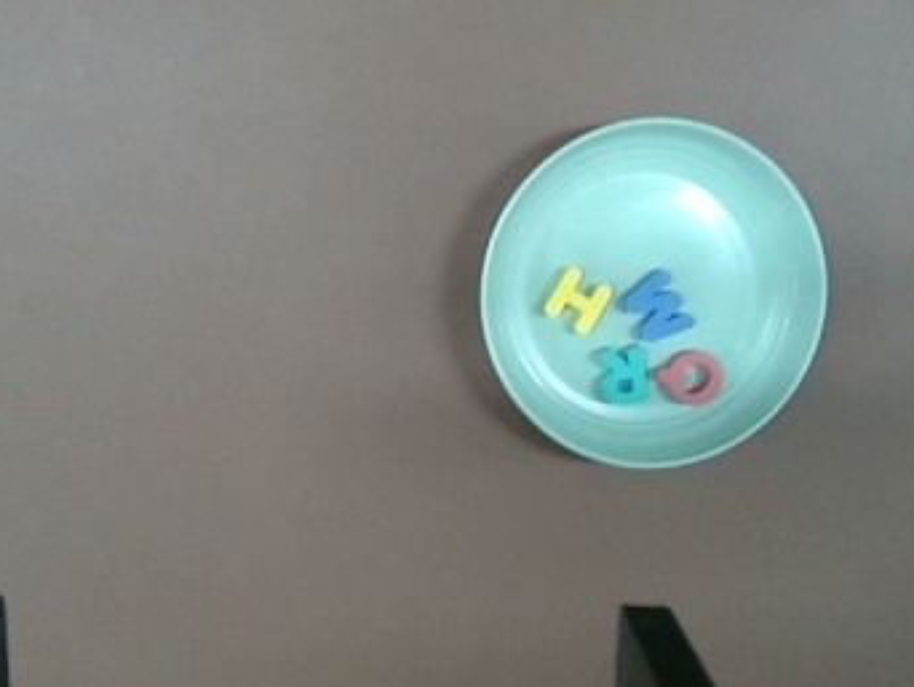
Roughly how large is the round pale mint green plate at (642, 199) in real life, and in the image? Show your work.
Real size ≈ 19.9 cm
Edge pixels: (654, 118), (654, 466)
Size in pixels = 466 - 118 = 348 px
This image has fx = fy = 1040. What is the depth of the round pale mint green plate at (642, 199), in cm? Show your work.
Depth = focal length · real size / size in pixels = 1040 · 19.9 / 348 = 59.5 cm
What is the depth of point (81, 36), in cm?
58.2
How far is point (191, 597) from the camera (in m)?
0.61
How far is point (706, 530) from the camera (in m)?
0.63
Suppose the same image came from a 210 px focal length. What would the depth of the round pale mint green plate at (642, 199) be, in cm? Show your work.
Depth = focal length · real size / size in pixels = 210 · 19.9 / 348 = 12.0 cm
